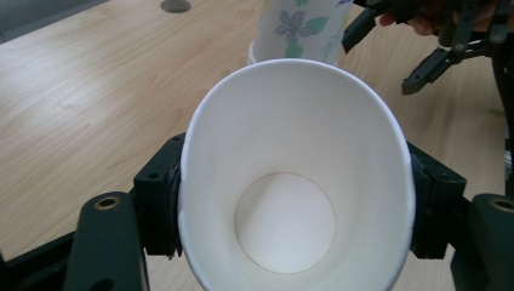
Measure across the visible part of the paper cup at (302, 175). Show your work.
Physical size ≈ 6.4 cm
Edges: (182, 175), (411, 175)
Size in the image = 411 - 182 = 229 px
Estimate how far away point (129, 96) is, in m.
0.303
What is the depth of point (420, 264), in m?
0.228
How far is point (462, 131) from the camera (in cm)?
33.6
